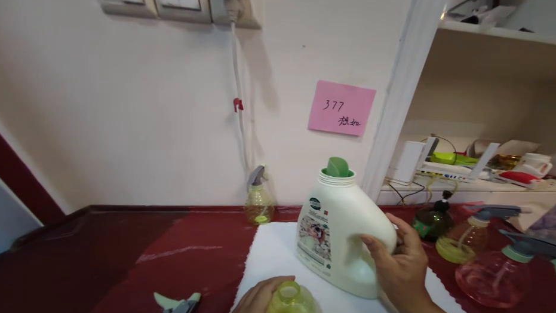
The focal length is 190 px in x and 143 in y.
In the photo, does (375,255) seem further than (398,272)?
Yes

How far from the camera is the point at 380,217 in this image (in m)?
0.24

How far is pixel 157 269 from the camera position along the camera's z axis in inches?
15.02

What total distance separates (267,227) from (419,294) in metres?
0.36

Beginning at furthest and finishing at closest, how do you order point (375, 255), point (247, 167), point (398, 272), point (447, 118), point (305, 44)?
1. point (447, 118)
2. point (247, 167)
3. point (305, 44)
4. point (375, 255)
5. point (398, 272)

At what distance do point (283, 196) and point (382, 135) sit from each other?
0.35 m

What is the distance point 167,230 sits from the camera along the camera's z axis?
0.51 m

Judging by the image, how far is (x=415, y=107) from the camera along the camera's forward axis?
0.94 m

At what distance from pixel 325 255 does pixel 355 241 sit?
6.8 cm

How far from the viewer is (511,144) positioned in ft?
2.35

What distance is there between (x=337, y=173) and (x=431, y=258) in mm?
374

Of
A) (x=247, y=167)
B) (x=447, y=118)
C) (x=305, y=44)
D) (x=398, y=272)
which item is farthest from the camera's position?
(x=447, y=118)

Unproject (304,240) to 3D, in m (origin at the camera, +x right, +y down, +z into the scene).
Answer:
(0.048, 0.209, 0.328)

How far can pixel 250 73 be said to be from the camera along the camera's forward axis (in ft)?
1.43

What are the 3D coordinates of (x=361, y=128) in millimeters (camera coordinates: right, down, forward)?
(207, -93, 452)

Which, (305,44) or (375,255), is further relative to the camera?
(305,44)

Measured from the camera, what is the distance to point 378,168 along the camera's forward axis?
0.49 meters

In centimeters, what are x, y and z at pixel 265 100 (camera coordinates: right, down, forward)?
(-2.3, -16.2, 45.4)

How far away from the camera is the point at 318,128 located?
0.46 m

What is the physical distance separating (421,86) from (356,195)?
1.05 metres

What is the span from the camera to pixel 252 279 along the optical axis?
1.063 ft

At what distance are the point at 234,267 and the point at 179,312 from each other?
10.1cm
